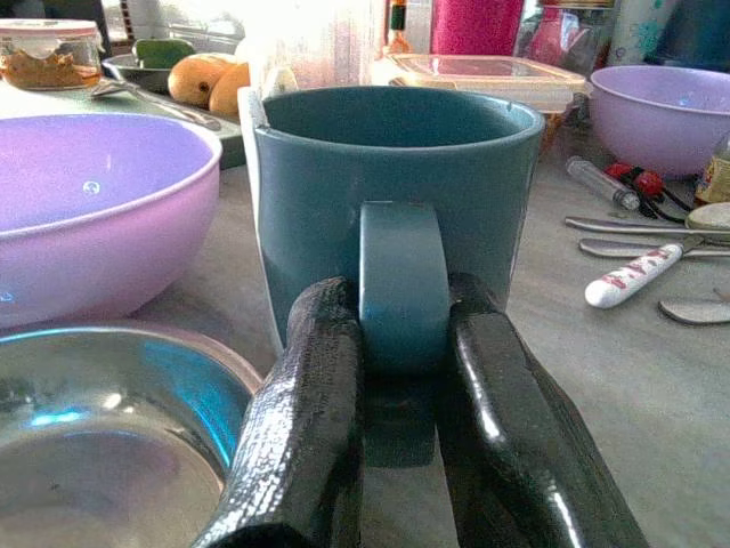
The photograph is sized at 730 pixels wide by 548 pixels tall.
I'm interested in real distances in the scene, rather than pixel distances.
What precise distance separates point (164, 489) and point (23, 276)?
0.076 meters

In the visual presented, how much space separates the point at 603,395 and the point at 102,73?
2.153ft

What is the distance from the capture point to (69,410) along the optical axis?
146 mm

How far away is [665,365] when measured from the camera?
0.611 ft

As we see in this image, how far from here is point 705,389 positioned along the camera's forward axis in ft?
0.572

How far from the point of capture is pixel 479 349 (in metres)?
0.065

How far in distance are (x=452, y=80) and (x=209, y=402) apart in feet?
0.919

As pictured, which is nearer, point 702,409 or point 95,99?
point 702,409

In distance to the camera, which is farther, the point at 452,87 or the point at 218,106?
the point at 218,106

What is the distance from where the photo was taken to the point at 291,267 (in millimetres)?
110

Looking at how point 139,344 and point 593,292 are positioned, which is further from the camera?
point 593,292

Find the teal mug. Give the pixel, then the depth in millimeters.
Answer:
(394,188), 90 millimeters

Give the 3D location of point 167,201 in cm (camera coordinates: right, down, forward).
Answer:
(-6.7, -2.2, 15.6)

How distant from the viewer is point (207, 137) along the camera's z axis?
0.209 meters

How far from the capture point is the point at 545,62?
1.638 ft

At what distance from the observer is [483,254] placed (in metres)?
0.107

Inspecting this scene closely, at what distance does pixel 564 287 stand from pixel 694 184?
20.9cm

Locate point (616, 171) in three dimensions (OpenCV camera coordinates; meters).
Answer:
(0.188, -0.072, 0.345)
